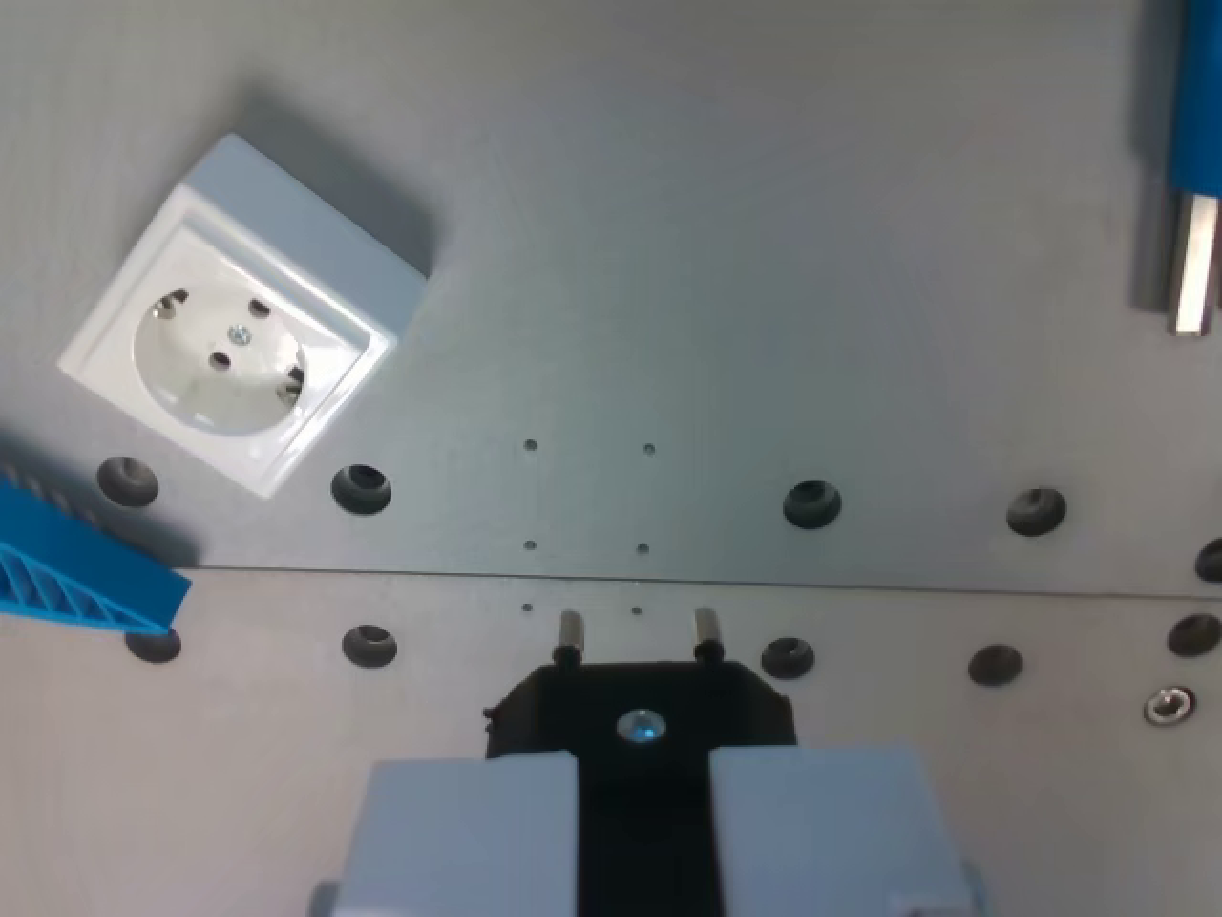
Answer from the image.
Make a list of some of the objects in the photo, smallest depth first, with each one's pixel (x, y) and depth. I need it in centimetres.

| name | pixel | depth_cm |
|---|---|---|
| white power socket | [249, 312] | 29.4 |
| blue plastic part | [54, 566] | 33.2 |
| silver metal screw | [1171, 705] | 40.2 |

